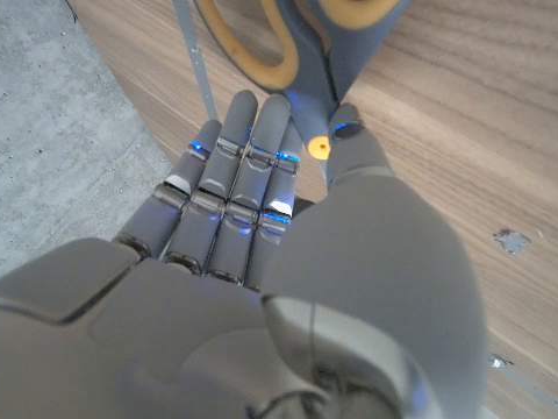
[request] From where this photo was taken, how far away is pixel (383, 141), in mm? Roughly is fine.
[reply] Approximately 174 mm.
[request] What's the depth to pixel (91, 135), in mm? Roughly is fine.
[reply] Close to 448 mm.
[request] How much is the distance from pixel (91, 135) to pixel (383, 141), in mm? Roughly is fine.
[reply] Approximately 494 mm.
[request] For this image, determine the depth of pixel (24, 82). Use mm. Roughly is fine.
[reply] Roughly 328 mm from the viewpoint.
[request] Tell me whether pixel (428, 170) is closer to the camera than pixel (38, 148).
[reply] Yes
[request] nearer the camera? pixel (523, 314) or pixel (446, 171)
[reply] The nearer one is pixel (446, 171).
